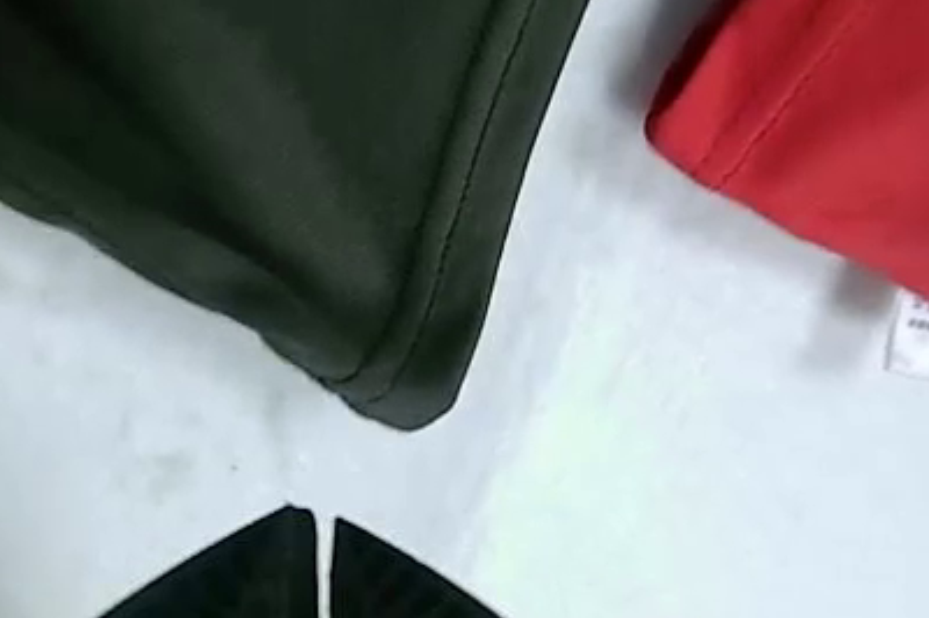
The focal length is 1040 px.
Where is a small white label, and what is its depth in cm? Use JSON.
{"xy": [923, 328], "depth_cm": 21.2}
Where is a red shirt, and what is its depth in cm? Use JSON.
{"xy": [906, 73], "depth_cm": 18.1}
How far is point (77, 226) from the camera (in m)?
0.207
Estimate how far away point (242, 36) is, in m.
0.195
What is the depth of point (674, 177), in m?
0.212
